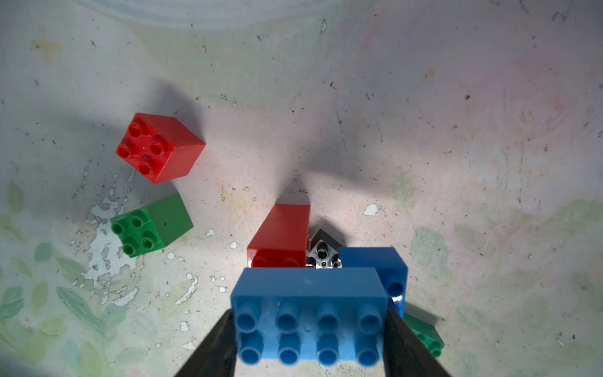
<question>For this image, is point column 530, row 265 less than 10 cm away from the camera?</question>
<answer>No</answer>
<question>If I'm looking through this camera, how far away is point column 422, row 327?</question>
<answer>~20.0 cm</answer>
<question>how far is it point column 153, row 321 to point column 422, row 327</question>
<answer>~27.5 cm</answer>
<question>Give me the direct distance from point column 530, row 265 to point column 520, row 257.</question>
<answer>~1.3 cm</answer>
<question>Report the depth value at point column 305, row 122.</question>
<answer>~17.5 cm</answer>
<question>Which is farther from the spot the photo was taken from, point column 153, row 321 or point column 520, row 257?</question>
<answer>Point column 153, row 321</answer>
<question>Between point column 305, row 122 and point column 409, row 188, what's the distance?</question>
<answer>~10.2 cm</answer>
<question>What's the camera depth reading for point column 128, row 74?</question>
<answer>~17.6 cm</answer>
